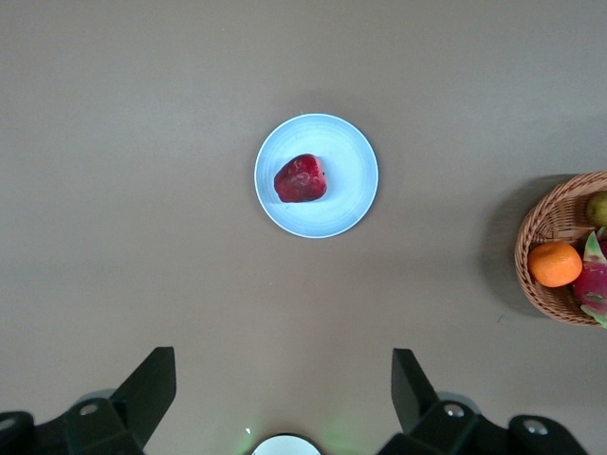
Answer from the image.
is it lined up with the dark red apple within 4.6 cm or not
(yes/no)
no
70 cm forward along the gripper axis — would that still leave it short of the dark red apple? (yes/no)
no
